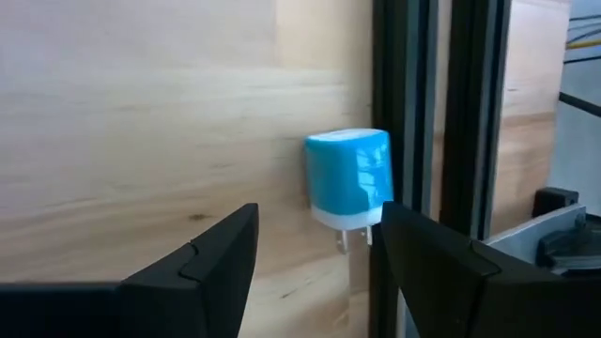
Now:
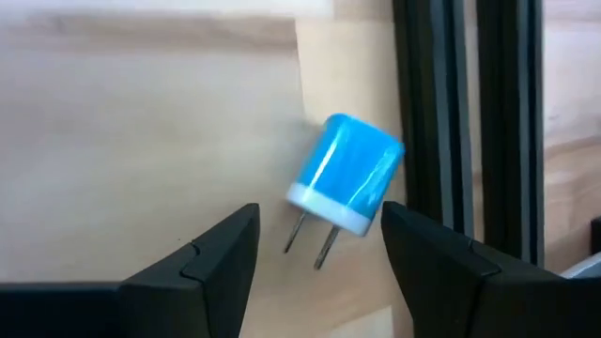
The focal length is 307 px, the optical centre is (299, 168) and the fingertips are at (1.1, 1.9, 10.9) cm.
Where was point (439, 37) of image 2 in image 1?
out of view
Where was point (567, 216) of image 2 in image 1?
[515, 183]
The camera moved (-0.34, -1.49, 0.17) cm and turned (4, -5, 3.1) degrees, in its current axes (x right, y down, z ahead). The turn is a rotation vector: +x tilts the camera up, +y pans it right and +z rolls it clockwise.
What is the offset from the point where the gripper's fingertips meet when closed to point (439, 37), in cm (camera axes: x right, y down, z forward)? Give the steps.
Same point in image 1: out of view, so can't triangulate
Depth by eye: about 13.0 cm
Right of the camera = (x - centre x) * depth / focal length = (439 - 299) * 13.0 / 307 = 5.9 cm
Down from the camera = (y - centre y) * depth / focal length = (37 - 168) * 13.0 / 307 = -5.5 cm
Offset = (right, down, depth) - fingertips = (5.9, -5.5, 13.0) - (1.1, 1.9, 10.9) = (4.8, -7.4, 2.1) cm
Between the fingers? no
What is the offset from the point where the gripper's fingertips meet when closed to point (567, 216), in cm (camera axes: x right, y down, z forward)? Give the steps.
Same point in image 1: (515, 183)
Lens distortion: small
Without the rotation = (515, 183) rotated by (-4, 5, -3.1) degrees = (560, 193)
Shift in y = 193 - 216 = -23 px
Pixels from centre = 193 - 168 = 25 px
Depth = (focal length * move down - pixels from centre * move ahead) / shift = (307 * (-1.49) - 25 * 0.17) / (-23) = (-457.43 - 4.25) / (-23) = -461.68 / (-23) = 20.1 cm
Right of the camera: about 17.8 cm
Down from the camera: about 3.2 cm
Offset = (right, down, depth) - fingertips = (17.8, 3.2, 20.1) - (1.1, 1.9, 10.9) = (16.7, 1.3, 9.2) cm
Between the fingers? no
